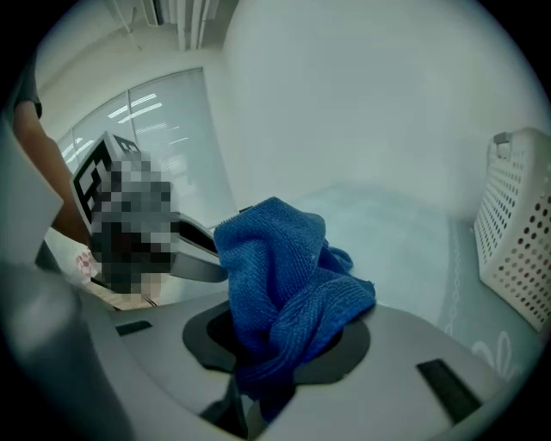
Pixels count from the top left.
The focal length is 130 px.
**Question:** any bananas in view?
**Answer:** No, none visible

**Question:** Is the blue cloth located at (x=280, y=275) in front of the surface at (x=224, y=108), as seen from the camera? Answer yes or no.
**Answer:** yes

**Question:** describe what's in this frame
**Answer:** A fisheye wrist view of a crumpled blue cloth at the gripper over a pale blue surface, with a perforated basket on the right and a person's arm and a device with black-and-white markers on the left.

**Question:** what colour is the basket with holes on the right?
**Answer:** White

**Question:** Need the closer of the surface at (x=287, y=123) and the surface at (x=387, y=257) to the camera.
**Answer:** surface at (x=387, y=257)

